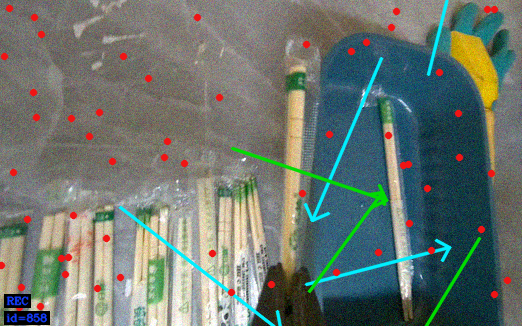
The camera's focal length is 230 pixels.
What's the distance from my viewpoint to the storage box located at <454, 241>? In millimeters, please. 202 millimetres, roughly.
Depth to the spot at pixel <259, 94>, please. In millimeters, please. Depth: 204 millimetres.
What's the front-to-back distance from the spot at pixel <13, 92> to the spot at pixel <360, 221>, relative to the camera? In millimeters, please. Estimated 52 millimetres.
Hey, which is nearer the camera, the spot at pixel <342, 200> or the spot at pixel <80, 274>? The closer one is the spot at pixel <80, 274>.
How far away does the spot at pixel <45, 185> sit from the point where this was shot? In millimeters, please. Looks like 166 millimetres.
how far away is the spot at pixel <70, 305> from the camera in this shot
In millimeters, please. It's about 161 millimetres away.
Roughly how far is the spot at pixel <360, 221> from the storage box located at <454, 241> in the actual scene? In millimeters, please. ~85 millimetres
